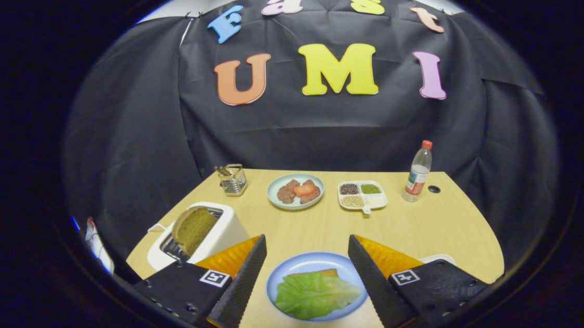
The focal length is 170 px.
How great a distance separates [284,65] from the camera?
65.7cm

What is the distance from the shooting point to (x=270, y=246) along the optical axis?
0.371 meters

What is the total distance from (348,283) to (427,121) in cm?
85.1

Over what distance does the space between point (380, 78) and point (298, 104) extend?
16.32 inches

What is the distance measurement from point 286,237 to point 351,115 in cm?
63.3

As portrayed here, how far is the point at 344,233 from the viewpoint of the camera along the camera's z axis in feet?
1.252

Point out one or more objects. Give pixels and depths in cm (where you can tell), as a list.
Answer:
- metal basket (233, 179): 57.7 cm
- white tray (439, 258)
- blue plate (285, 270): 28.7 cm
- leafy greens (313, 294)
- water bottle (418, 172)
- white toaster (219, 234): 23.0 cm

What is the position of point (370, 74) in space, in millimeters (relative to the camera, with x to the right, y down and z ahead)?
(337, -468, 588)

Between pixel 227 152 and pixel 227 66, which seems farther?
pixel 227 152

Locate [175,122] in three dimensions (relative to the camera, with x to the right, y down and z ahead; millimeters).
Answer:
(-691, -273, 762)

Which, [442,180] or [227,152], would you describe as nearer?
[442,180]

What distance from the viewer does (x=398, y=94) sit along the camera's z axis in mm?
588

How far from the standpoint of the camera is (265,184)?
2.230 feet

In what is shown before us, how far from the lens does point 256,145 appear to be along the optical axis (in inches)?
33.83

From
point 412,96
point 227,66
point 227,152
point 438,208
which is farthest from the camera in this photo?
point 227,152

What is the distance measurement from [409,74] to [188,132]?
1.240 meters

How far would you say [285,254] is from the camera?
1.119 feet

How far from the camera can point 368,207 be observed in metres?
0.446
